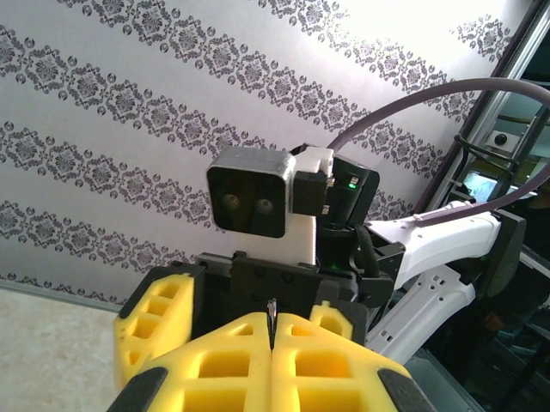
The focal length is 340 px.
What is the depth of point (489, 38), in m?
0.684
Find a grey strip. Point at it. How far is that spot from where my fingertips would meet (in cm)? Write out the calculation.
Where the fingertips would meet: at (272, 332), depth ≈ 9.4 cm
Grey strip: at (31, 152), depth ≈ 55.5 cm
Ahead = object depth − fingertip depth = 55.5 − 9.4 = 46.1 cm
Right of the fingertips ≈ -39.6 cm
Down from the fingertips ≈ -12.8 cm
Total distance = √(ahead² + right² + down²) = √(46.1² + (-39.6)² + (-12.8)²) = 62.1 cm
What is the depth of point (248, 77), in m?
0.597
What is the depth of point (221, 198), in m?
0.176
